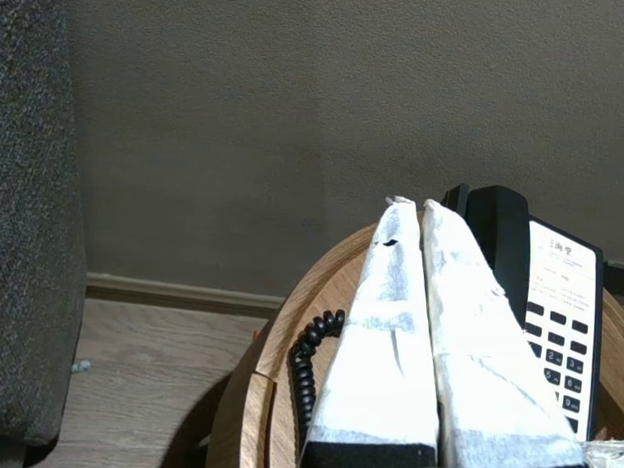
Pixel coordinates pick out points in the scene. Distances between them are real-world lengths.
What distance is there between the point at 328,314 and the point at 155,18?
0.810ft

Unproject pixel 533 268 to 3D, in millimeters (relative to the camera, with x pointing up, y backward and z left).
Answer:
(-27, -402, -177)

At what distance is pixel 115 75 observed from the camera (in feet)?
1.475

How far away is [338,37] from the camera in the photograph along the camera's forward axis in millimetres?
404

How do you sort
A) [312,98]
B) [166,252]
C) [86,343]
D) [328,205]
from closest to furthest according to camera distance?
[312,98] → [328,205] → [166,252] → [86,343]

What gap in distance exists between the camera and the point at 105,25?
40.1 centimetres

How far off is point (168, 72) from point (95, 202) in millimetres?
254

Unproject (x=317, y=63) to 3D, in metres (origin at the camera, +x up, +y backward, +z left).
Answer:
(0.138, -0.430, -0.006)

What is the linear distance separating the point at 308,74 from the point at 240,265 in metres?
0.416

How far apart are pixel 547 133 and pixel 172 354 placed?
740 mm

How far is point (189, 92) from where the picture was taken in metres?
0.465

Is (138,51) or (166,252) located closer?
(138,51)

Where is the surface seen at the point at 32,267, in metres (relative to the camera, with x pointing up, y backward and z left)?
(-0.025, -0.404, 0.201)

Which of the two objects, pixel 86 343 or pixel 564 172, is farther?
pixel 86 343

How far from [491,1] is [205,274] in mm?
603

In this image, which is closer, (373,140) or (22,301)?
(22,301)

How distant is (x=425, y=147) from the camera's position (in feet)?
1.724

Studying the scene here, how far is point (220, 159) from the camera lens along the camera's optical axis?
1.830 feet

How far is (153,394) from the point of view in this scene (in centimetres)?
93.5

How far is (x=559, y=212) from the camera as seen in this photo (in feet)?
2.076

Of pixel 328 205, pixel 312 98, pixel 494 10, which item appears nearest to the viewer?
pixel 494 10

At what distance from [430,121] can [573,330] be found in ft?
0.741

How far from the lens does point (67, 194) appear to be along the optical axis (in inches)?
19.65
